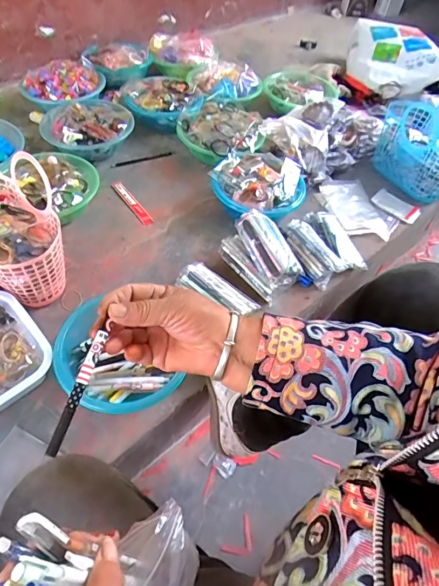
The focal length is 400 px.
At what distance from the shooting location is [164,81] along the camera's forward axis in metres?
1.212

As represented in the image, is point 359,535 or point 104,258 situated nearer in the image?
point 359,535

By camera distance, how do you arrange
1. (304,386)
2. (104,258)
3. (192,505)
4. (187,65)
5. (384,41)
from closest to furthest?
(304,386) → (192,505) → (104,258) → (187,65) → (384,41)

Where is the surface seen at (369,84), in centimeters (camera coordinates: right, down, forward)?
(55.7, -77.3, 146.9)

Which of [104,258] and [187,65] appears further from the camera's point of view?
[187,65]

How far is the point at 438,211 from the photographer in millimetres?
1159

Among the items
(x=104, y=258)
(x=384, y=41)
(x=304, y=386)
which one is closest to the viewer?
(x=304, y=386)

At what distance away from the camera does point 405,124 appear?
1.102 m

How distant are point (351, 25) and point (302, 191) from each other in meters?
1.348

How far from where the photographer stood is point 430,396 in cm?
32.6

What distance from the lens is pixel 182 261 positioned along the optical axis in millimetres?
893

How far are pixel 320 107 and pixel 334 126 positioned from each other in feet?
0.237

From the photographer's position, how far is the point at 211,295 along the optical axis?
31.47 inches

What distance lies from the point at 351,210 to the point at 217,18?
1.317m

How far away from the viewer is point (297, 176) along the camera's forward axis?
3.301ft

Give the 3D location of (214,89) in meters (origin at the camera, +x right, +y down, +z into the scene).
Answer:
(-0.016, -0.636, 1.238)

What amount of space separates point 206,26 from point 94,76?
0.825m

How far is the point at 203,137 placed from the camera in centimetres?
105.9

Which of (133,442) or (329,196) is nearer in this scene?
(133,442)

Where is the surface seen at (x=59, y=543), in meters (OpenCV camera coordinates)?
(-0.101, 0.158, 0.250)

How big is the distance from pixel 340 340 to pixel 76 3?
1.523 m

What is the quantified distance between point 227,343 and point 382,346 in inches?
5.28

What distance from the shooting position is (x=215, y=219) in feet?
3.283
